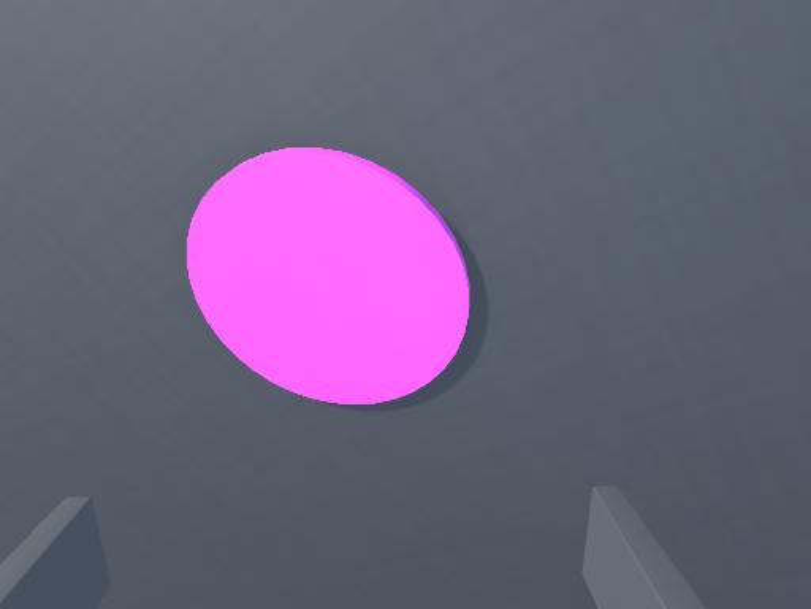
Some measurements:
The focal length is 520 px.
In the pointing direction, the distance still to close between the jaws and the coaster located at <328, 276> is 0.07 m.
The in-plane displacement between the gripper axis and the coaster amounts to 0.01 m left and 0.04 m up.
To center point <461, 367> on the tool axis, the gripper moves 0.03 m right and 0.00 m up.
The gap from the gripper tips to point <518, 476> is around 0.12 m.
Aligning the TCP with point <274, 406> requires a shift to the left.
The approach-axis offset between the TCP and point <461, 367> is 0.08 m.
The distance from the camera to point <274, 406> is 0.21 m.
